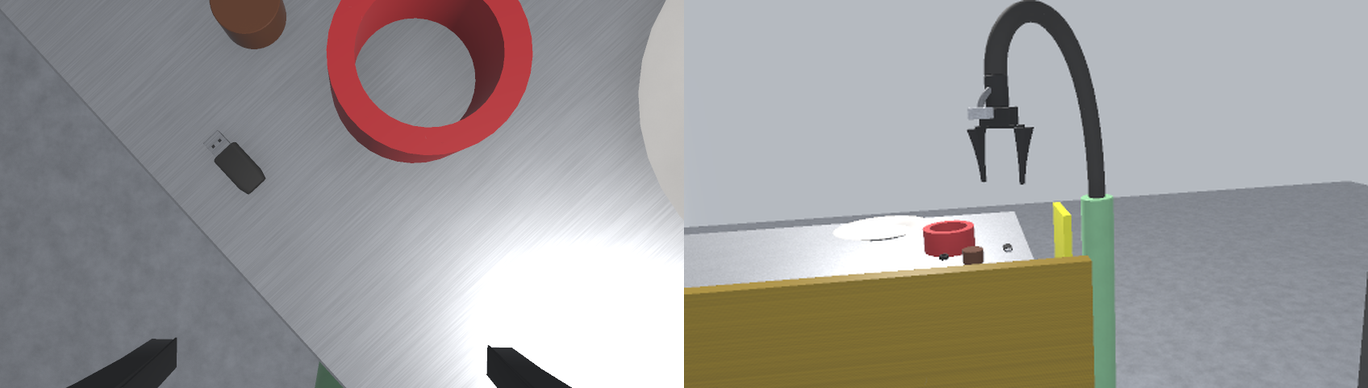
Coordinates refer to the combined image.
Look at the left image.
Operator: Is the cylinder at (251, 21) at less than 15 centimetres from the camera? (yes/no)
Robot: no
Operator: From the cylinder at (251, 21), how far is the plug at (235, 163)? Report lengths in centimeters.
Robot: 8.1 centimetres
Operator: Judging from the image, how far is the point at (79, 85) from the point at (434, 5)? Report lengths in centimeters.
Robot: 22.3 centimetres
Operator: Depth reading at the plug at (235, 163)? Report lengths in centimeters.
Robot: 25.1 centimetres
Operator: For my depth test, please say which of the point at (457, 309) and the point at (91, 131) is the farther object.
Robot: the point at (91, 131)
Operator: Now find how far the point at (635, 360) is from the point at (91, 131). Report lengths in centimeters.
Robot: 130.2 centimetres
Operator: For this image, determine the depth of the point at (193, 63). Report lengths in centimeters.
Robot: 26.0 centimetres
